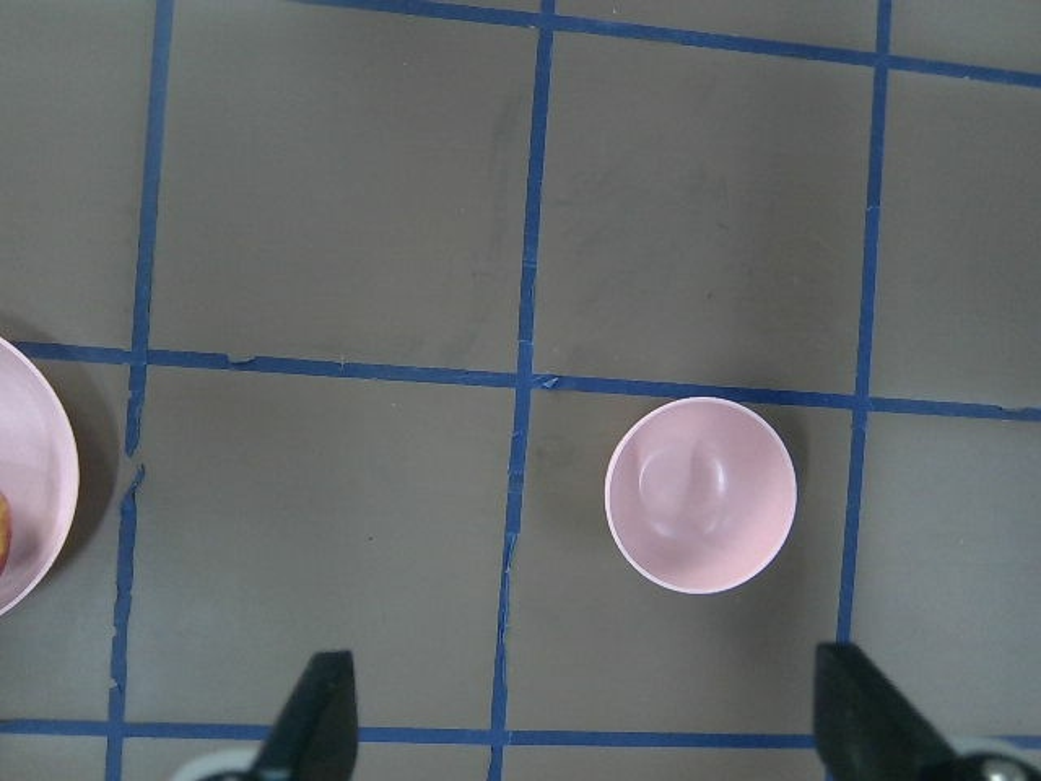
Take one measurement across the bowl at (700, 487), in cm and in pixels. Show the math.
True span ≈ 12.0 cm
Edge pixels: (701, 397), (701, 593)
Apparent span = 593 - 397 = 196 px
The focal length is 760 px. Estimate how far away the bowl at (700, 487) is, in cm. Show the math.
Depth = focal length · true span / apparent span = 760 · 12.0 / 196 = 46.5 cm
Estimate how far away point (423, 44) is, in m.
0.486
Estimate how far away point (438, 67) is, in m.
0.487
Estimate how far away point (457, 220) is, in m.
0.491
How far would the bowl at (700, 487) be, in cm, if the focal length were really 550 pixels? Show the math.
Depth = focal length · true span / apparent span = 550 · 12.0 / 196 = 33.7 cm
